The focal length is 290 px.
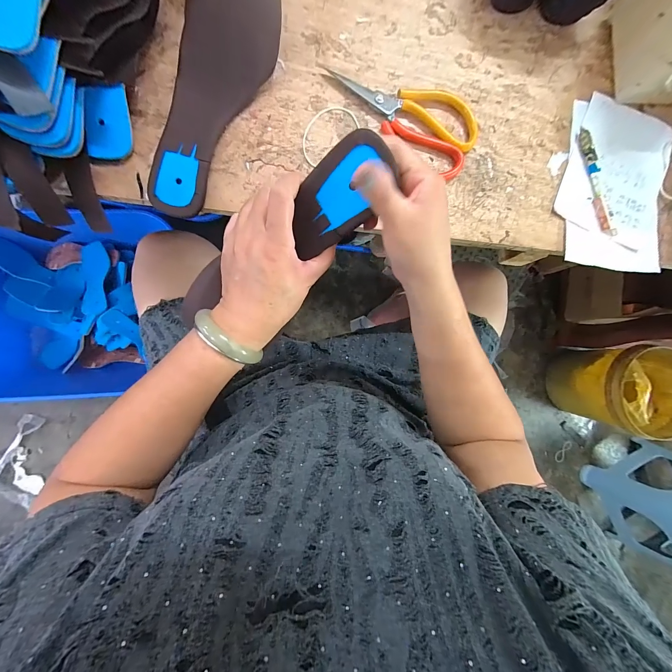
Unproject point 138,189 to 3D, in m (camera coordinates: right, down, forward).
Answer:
(-0.215, -0.159, 0.320)

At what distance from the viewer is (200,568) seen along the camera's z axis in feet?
0.541

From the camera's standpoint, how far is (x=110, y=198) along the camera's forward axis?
321 millimetres

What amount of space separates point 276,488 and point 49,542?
6.09 inches

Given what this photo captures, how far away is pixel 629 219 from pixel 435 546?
46.5 cm

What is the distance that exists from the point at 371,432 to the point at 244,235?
0.684 ft

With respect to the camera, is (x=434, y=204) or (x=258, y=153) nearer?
(x=434, y=204)

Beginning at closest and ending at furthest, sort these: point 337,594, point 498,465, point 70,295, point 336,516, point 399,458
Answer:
point 337,594
point 336,516
point 399,458
point 498,465
point 70,295

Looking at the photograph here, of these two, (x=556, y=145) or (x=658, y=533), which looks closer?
(x=556, y=145)

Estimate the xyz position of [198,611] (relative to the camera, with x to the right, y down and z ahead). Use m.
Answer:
(-0.070, 0.140, 0.149)

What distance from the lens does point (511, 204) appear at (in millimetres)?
366

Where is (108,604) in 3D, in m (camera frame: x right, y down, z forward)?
(-0.113, 0.133, 0.145)

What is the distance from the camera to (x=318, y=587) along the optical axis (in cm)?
16.5

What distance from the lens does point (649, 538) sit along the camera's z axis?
1028 millimetres

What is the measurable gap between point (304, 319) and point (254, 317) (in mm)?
783

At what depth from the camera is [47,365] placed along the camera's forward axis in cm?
91.0

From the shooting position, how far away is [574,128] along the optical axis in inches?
14.74

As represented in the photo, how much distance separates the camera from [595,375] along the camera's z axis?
93.3 cm

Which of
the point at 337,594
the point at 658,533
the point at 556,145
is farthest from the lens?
the point at 658,533

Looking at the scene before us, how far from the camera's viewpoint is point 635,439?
44.81 inches

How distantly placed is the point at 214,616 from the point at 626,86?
662 millimetres

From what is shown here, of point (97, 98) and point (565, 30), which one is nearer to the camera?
point (97, 98)

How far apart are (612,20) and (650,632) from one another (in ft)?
2.098
